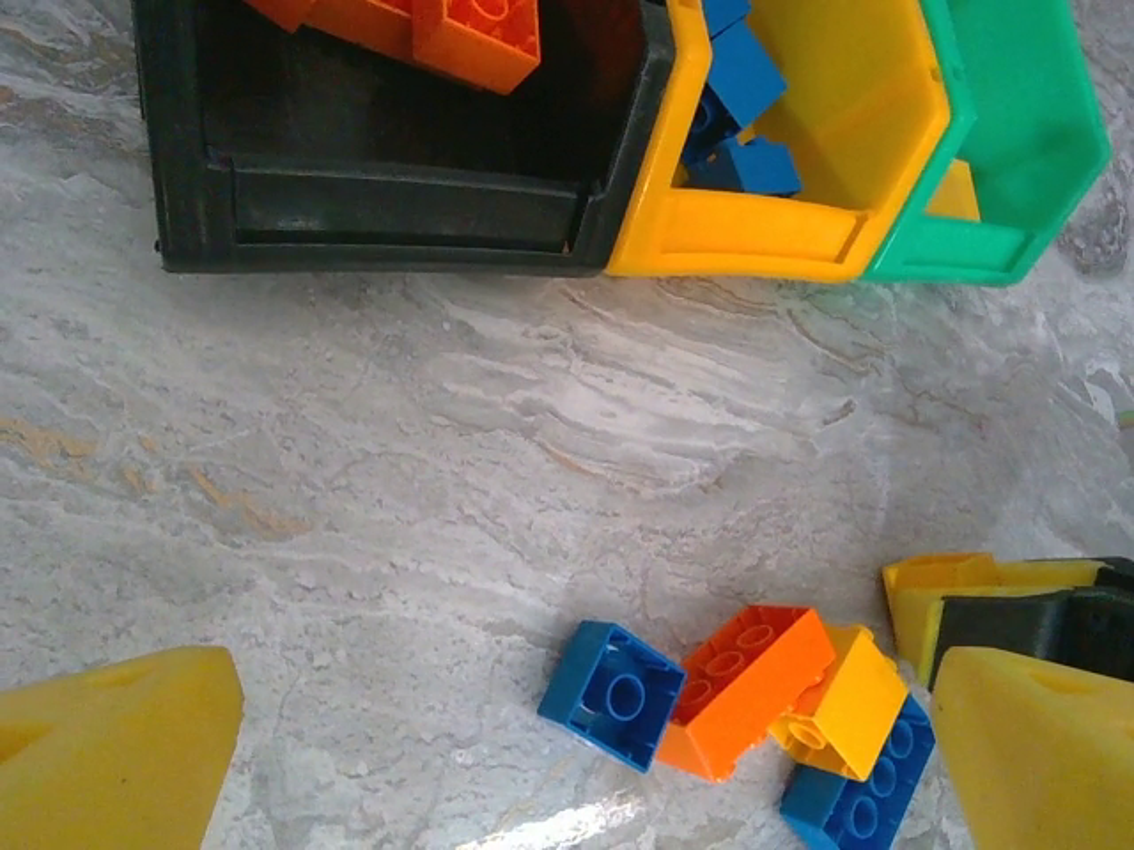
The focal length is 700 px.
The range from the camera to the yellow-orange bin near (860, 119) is ten inches.
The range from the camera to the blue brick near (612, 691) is eight inches.
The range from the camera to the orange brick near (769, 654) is nine inches.
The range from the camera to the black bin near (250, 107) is eight inches.
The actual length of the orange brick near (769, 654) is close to three inches.
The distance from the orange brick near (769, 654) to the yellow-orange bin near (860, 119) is eight inches.
